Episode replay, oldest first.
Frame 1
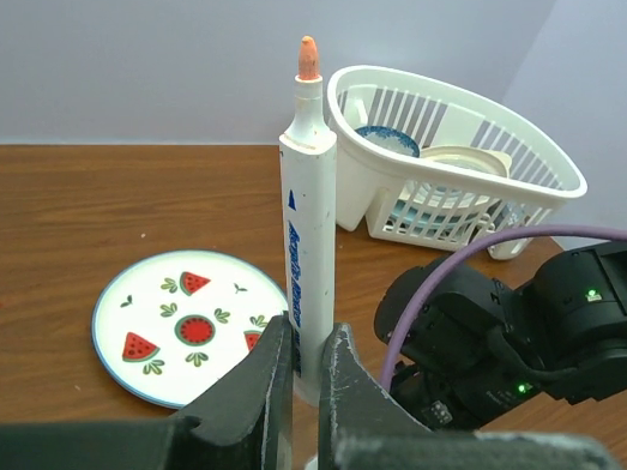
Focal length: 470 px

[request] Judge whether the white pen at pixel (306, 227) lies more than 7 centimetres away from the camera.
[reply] Yes.
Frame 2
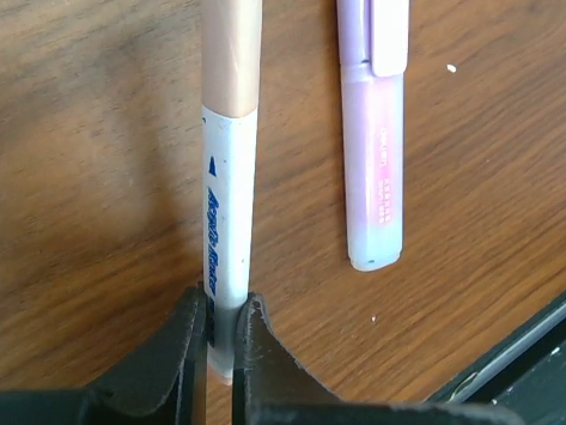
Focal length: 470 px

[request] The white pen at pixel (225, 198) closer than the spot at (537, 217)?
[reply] Yes.
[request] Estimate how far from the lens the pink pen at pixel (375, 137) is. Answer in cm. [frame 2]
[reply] 16.8 centimetres.
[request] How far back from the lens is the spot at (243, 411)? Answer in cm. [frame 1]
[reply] 7.9 centimetres.
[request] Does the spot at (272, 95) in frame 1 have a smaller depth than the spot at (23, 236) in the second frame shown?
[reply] No.
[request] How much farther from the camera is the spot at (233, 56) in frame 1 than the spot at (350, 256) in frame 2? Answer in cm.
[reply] 52.7 centimetres.
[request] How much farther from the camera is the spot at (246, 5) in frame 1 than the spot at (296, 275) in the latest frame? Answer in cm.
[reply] 49.1 centimetres.
